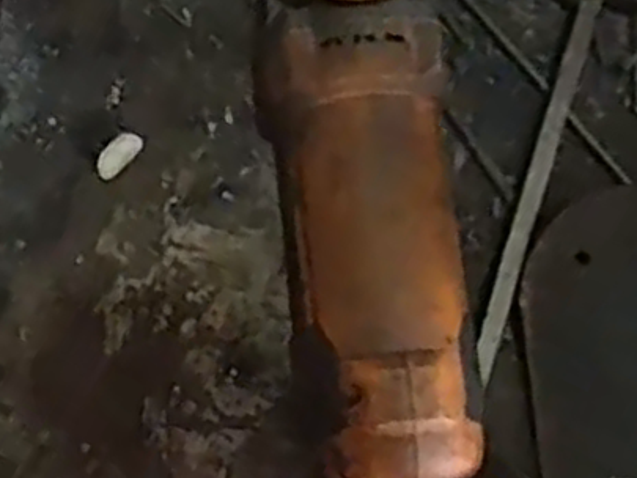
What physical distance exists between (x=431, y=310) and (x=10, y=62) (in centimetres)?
22.2

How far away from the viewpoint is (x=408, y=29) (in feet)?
1.370

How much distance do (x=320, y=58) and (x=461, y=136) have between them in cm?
9.9

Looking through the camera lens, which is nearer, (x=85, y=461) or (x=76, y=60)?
(x=85, y=461)

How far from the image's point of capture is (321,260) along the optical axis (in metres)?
0.408

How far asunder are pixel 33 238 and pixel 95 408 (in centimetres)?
7.9

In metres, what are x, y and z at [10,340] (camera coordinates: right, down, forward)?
(-0.131, 0.043, 0.440)

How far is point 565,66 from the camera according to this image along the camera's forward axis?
0.482m

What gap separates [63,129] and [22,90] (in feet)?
0.088

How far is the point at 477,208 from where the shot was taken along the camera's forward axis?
47.5cm

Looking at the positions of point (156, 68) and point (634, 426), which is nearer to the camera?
point (634, 426)

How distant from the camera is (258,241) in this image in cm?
46.4

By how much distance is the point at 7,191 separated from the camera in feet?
1.493

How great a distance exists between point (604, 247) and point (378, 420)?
0.126 metres

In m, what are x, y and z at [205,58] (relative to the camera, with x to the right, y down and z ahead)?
(-0.052, -0.082, 0.481)

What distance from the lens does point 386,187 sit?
41.0cm

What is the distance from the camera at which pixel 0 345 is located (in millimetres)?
438

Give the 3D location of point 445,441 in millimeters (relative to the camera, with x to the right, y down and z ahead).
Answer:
(45, 73, 389)

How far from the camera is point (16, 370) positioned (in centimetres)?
43.7

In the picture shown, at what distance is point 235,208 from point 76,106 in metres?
0.086

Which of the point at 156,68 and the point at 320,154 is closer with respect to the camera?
the point at 320,154
